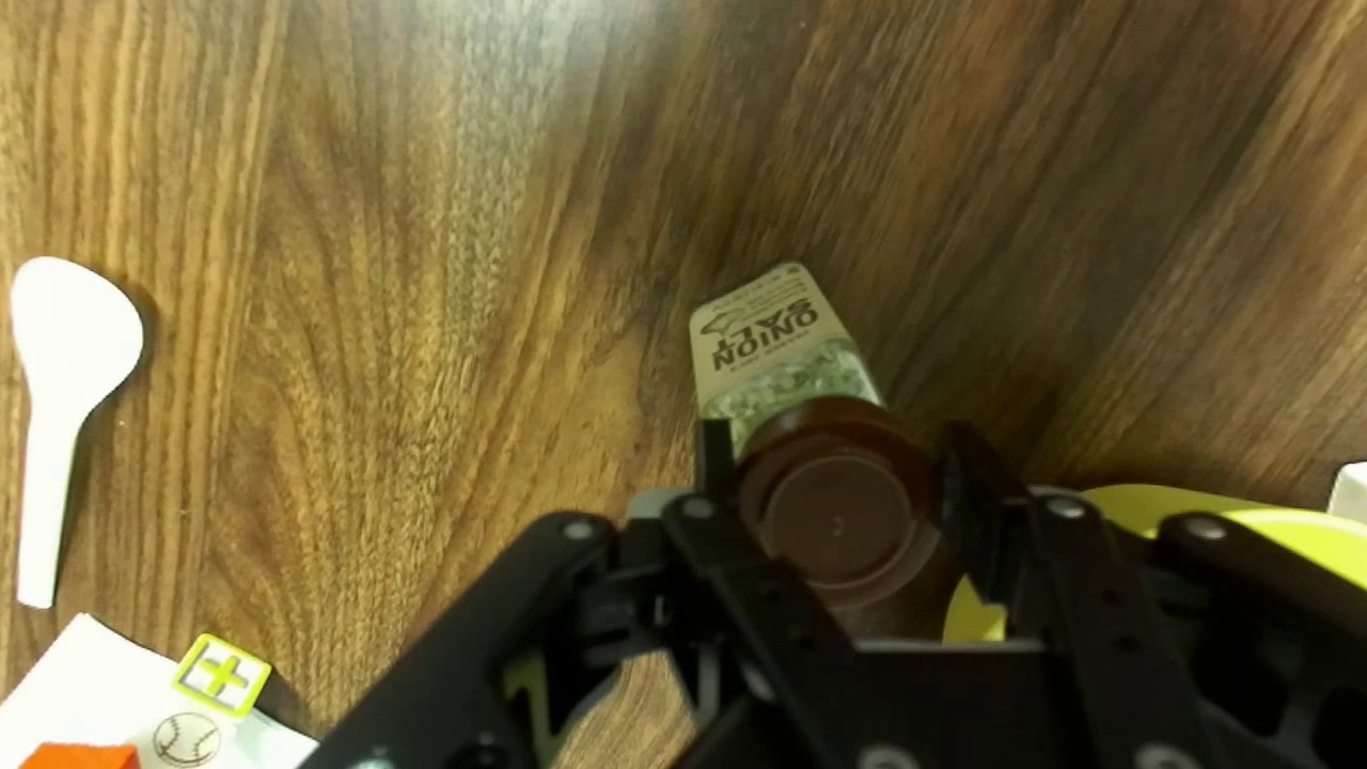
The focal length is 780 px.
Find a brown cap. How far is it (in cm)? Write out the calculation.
Pixel: (837, 482)
Endpoints: (772, 418), (910, 578)
Size in the image = sqrt((910 - 772)^2 + (578 - 418)^2) = 211 px
Real size: about 4.4 cm
Depth = focal length * real size / size in the image = 780 * 4.4 / 211 = 16.3 cm
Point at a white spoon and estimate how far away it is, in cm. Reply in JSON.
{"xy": [78, 324], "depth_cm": 24.3}
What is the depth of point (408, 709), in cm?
8.3
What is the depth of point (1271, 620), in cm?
10.3
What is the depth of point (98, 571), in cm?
29.0
